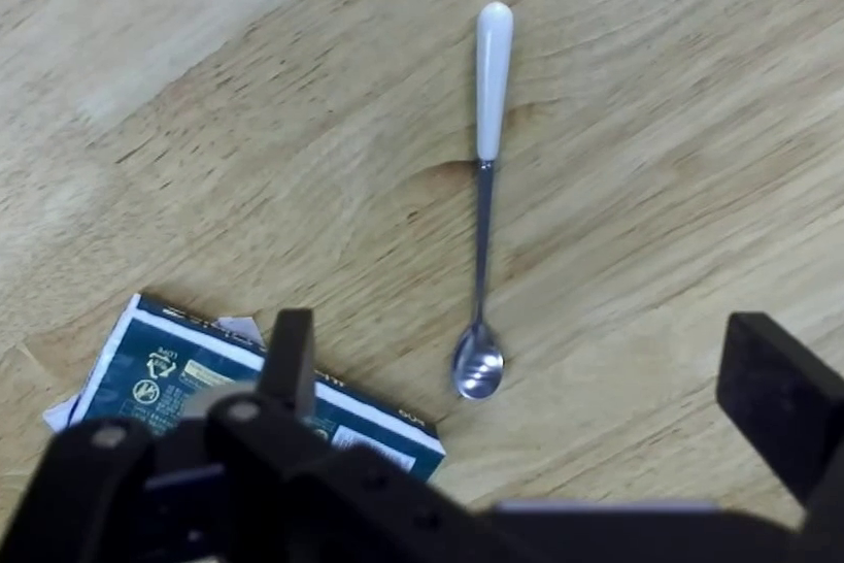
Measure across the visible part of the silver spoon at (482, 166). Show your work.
Actual span: about 17.5 cm
Opposite edges: (476, 399), (487, 5)
Span in the image = sqrt((487 - 476)^2 + (399 - 5)^2) = 394 px
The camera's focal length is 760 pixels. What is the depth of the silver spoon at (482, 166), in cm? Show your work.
Distance = focal length * actual span / span in the image = 760 * 17.5 / 394 = 33.8 cm
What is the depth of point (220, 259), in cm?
33.5
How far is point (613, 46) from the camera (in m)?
0.297
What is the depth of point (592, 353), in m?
0.356
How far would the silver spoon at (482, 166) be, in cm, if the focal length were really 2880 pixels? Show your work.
Distance = focal length * actual span / span in the image = 2880 * 17.5 / 394 = 127.9 cm
